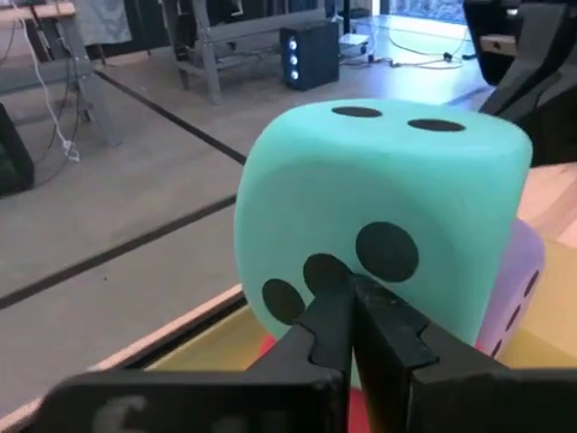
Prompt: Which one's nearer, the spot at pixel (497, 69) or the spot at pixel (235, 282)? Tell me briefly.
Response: That would be the spot at pixel (497, 69).

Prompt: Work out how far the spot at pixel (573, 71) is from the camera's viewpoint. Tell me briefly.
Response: Depth: 13cm.

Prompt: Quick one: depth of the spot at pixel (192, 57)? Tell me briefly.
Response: Maybe 353cm.

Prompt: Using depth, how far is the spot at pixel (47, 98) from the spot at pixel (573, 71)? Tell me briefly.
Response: Close to 305cm.

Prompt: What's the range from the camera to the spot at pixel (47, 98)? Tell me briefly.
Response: Somewhere near 261cm.

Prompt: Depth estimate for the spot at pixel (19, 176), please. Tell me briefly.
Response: Somewhere near 227cm.

